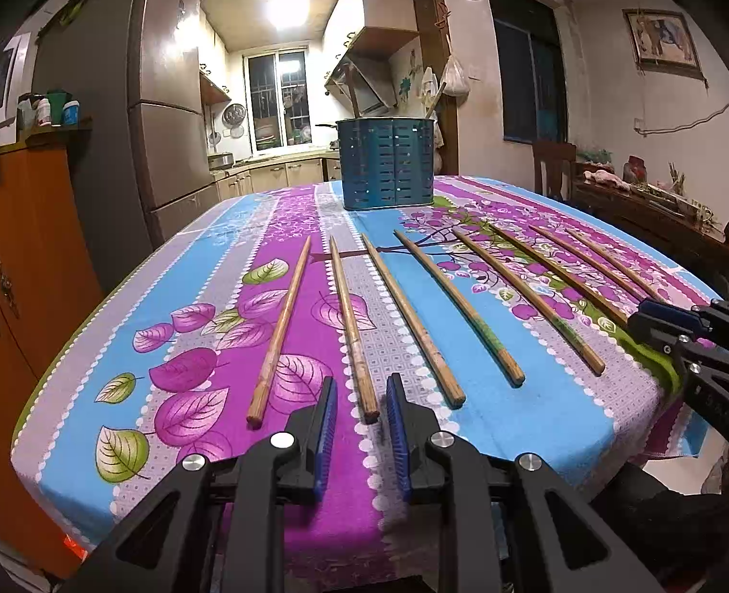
How distant is the perforated blue utensil holder @ 387,165 from the tablecloth @ 208,345 in m? Round it.
=> 0.36 m
How distant is the surface at 261,247 from the surface at 424,213 in m? Round it.
=> 0.23 m
How distant is the surface at 321,409 from the surface at 555,118 in m? Round it.
=> 2.66 m
How distant is the surface at 177,105 from the surface at 305,241 in m? Round it.
=> 1.00 m
camera to the tablecloth @ 208,345 distance pls
In m, please. Round it.
=> 0.17 m
Depth check: which is nearer the camera, the perforated blue utensil holder @ 387,165 or the surface at 177,105?
=> the perforated blue utensil holder @ 387,165
